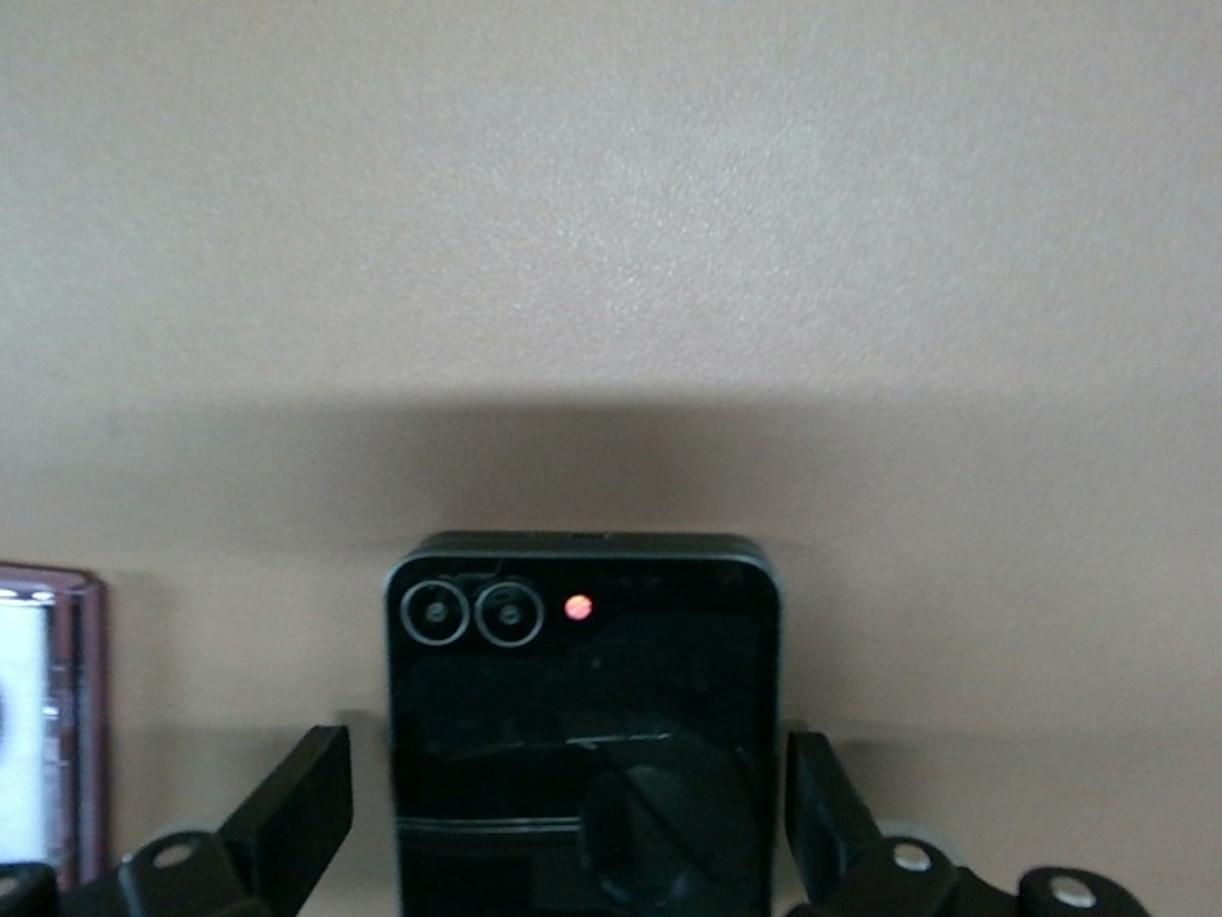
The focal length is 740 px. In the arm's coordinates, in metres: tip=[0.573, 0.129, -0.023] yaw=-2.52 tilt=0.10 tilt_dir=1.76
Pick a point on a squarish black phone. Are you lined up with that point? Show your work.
Squarish black phone: pixel (583, 709)
Spot straight below the gripper: (570, 746)
Gap right in the picture: about 0.006 m
Gap up in the picture: about 0.024 m
Picture right, in the arm's axes = (cos(yaw), sin(yaw)) = (cos(-2.52), sin(-2.52)) = (-0.813, -0.582)
Picture up, in the arm's axes = (-sin(yaw), cos(yaw)) = (0.582, -0.813)
Move = gap right * picture right + gap up * picture up = 0.006 * (-0.813, -0.582) + 0.024 * (0.582, -0.813) = (0.009, -0.023) m
Target = tip + move = (0.573, 0.129) + (0.009, -0.023) = (0.582, 0.106) m
Distance to move = sqrt(0.009^2 + (-0.023)^2) = 0.025 m
Lined up (within 0.02 m)? 0.025 >= 0.02, so no
